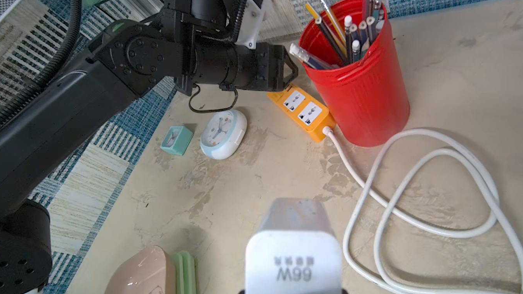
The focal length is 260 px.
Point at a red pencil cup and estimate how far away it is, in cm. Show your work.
Pixel: (363, 90)
Edge pixels: (318, 89), (400, 70)
Span in the image = sqrt((400 - 318)^2 + (89 - 70)^2) = 84 px
Actual span: about 10.1 cm
Depth = focal length * actual span / span in the image = 260 * 10.1 / 84 = 31.3 cm
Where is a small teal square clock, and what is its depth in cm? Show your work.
Pixel: (179, 135)
Edge pixels: (170, 153), (184, 127)
Span in the image = sqrt((184 - 170)^2 + (153 - 127)^2) = 30 px
Actual span: about 6.7 cm
Depth = focal length * actual span / span in the image = 260 * 6.7 / 30 = 58.1 cm
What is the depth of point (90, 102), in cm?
27.1
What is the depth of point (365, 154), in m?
0.39
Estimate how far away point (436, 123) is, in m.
0.36
